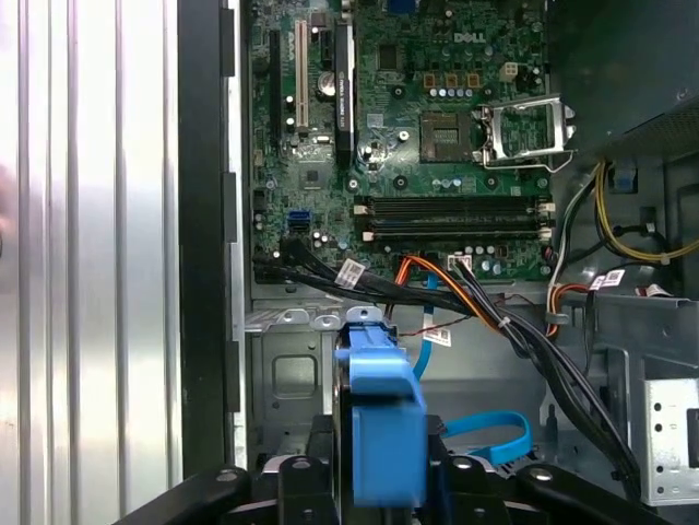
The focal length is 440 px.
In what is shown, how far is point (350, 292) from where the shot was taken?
11.34 inches

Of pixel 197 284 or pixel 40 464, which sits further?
pixel 40 464

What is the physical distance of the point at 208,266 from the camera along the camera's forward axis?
189mm

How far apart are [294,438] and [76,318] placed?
0.206m

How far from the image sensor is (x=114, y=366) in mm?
357

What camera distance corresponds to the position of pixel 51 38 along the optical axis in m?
0.363

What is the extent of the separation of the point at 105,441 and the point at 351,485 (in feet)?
1.056

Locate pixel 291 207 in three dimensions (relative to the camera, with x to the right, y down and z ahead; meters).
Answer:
(-0.045, -0.048, 0.347)

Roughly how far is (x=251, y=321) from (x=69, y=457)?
0.266m

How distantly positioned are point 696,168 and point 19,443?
59.0 cm

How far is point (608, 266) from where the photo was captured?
36.1cm

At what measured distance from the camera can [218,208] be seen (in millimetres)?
190

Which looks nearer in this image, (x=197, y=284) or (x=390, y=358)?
(x=390, y=358)

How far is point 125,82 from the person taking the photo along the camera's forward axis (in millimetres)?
364

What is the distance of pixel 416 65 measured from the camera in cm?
35.5

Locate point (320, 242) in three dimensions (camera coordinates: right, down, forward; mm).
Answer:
(-21, -20, 345)

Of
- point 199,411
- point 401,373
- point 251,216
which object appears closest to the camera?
point 401,373
